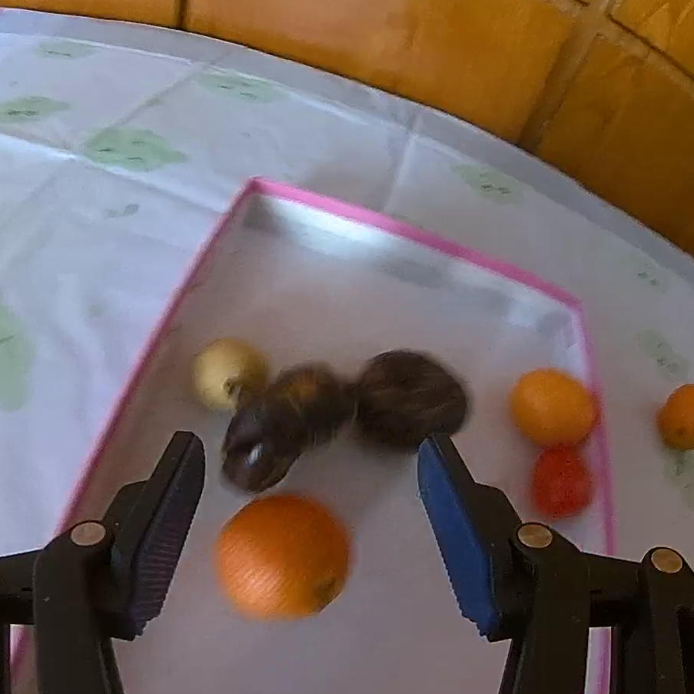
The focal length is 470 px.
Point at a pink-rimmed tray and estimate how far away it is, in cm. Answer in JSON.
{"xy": [383, 684], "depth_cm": 12.4}
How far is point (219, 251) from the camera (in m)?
0.205
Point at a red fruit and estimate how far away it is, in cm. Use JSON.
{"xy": [562, 486], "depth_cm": 16.6}
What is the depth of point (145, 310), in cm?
20.1
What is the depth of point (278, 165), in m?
0.288
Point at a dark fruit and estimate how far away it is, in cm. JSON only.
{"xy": [409, 400], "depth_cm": 16.7}
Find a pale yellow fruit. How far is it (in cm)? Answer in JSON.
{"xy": [229, 372], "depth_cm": 16.3}
